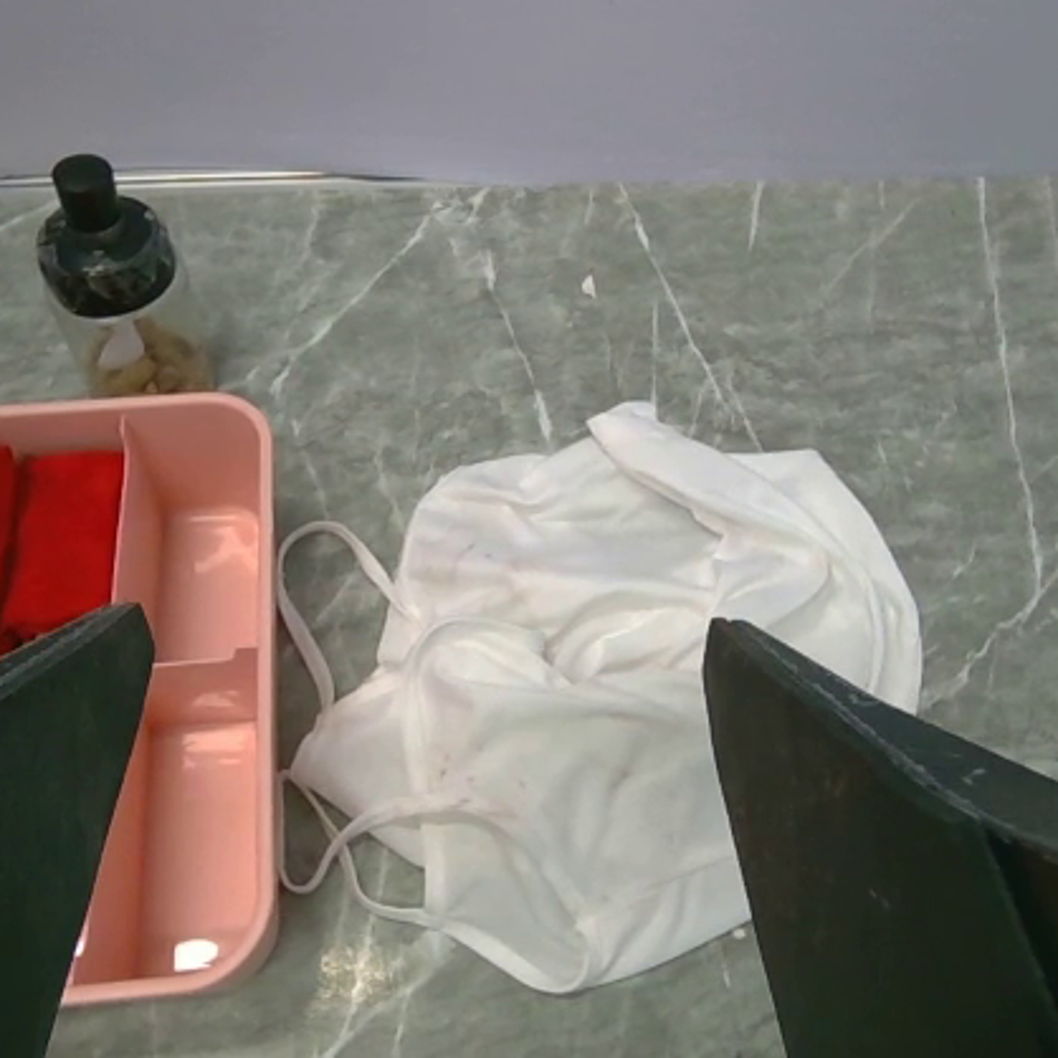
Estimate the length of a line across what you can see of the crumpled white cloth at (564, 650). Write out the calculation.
Real size ≈ 23.7 cm
Edge pixels: (491, 462), (683, 953)
Size in pixels = √((683 − 491)² + (953 − 462)²) = 527 px
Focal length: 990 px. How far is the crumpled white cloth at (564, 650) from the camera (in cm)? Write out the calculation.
Depth = focal length × real size / size in pixels = 990 × 23.7 / 527 = 44.5 cm
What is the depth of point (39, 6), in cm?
52.3
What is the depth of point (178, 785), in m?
0.42
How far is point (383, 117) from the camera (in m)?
0.60
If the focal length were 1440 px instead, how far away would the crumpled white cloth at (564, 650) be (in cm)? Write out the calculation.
Depth = focal length × real size / size in pixels = 1440 × 23.7 / 527 = 64.8 cm
